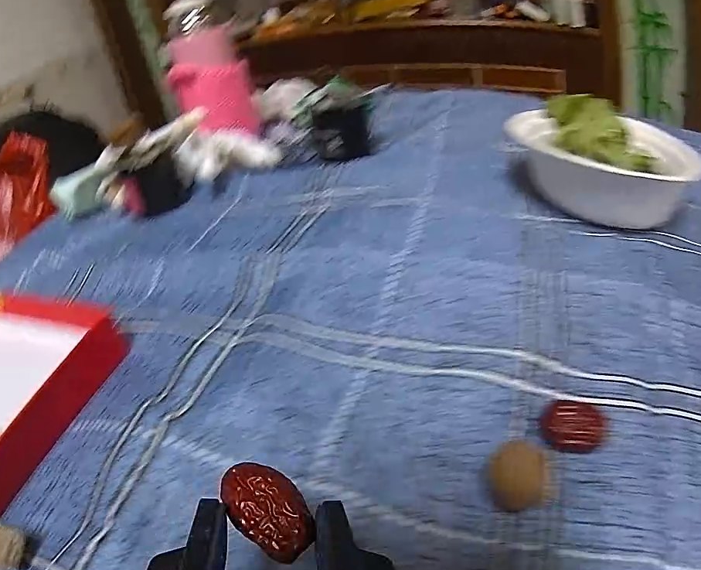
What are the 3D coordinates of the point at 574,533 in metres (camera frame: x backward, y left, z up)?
(-0.131, -0.079, -0.076)

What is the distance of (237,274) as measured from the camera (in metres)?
0.281

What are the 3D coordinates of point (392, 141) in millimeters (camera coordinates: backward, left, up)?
(-441, -43, 137)

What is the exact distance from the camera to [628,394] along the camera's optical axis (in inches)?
6.98

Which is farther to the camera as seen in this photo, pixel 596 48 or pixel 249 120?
pixel 596 48

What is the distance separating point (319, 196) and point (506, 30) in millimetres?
895

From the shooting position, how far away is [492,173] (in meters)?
0.366

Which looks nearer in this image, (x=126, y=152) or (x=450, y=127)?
(x=126, y=152)

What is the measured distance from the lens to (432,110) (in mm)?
507

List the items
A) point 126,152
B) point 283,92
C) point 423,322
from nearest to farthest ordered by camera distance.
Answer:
1. point 423,322
2. point 126,152
3. point 283,92

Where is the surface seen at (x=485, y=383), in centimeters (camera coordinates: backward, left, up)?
(-19.1, -5.7, -3.8)

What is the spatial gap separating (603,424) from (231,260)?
0.232 metres

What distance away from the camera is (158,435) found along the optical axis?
18.1 centimetres

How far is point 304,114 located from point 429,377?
31.2 centimetres

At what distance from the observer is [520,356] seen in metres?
0.201

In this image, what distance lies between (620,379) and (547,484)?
2.69 inches

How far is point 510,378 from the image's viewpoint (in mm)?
191

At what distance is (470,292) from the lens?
24.0 centimetres

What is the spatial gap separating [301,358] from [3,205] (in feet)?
2.845

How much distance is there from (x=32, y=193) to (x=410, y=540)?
2.879 feet

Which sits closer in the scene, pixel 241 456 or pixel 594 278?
pixel 241 456

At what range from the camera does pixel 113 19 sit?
1.329 metres

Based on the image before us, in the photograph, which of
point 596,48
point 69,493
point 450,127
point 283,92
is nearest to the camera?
point 69,493
